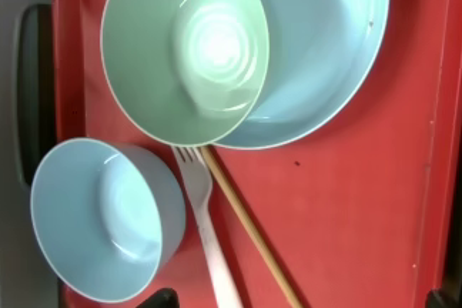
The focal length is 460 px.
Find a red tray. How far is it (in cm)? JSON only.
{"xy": [348, 191], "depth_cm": 29.8}
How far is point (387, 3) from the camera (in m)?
0.252
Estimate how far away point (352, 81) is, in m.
0.271
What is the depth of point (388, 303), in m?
0.299
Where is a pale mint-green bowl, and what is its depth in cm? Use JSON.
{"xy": [186, 40], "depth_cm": 31.9}
